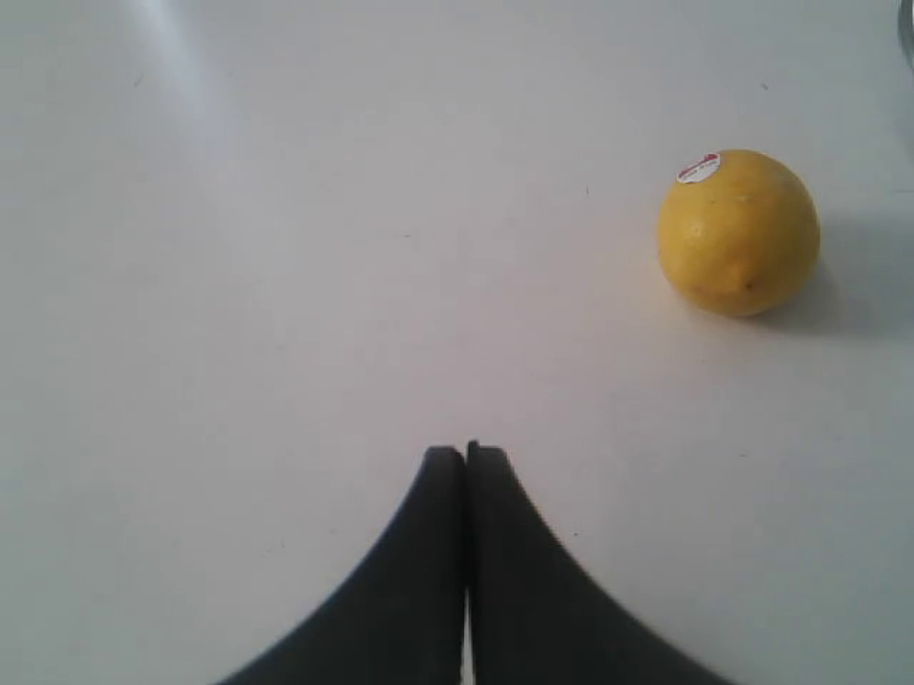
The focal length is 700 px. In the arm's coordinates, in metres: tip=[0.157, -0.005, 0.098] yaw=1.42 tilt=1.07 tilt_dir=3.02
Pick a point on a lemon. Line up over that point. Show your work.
Lemon: at (737, 224)
Where the gripper would land: (482, 667)
Error right in the image ~ 0.090 m
Error up in the image ~ 0.122 m
Image right, in the arm's axes = (cos(yaw), sin(yaw)) = (cos(1.42), sin(1.42)) = (0.150, 0.989)
Image up, in the arm's axes = (-sin(yaw), cos(yaw)) = (-0.989, 0.150)
Move = error right * image right + error up * image up = 0.090 * (0.150, 0.989) + 0.122 * (-0.989, 0.150) = (-0.107, 0.107) m
New position = tip + move = (0.157, -0.005) + (-0.107, 0.107) = (0.050, 0.102) m
Length of the move = sqrt((-0.107)**2 + 0.107**2) = 0.151 m
Lined up to begin with (within 0.02 m)? 0.151 >= 0.02, so no
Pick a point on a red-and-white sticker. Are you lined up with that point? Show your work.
Red-and-white sticker: at (703, 167)
Where the gripper would land: (482, 667)
Error right in the image ~ 0.085 m
Error up in the image ~ 0.152 m
Image right, in the arm's axes = (cos(yaw), sin(yaw)) = (cos(1.42), sin(1.42)) = (0.150, 0.989)
Image up, in the arm's axes = (-sin(yaw), cos(yaw)) = (-0.989, 0.150)
Move = error right * image right + error up * image up = 0.085 * (0.150, 0.989) + 0.152 * (-0.989, 0.150) = (-0.138, 0.107) m
New position = tip + move = (0.157, -0.005) + (-0.138, 0.107) = (0.019, 0.102) m
Length of the move = sqrt((-0.138)**2 + 0.107**2) = 0.175 m
Lined up (within 0.02 m)? 0.175 >= 0.02, so no
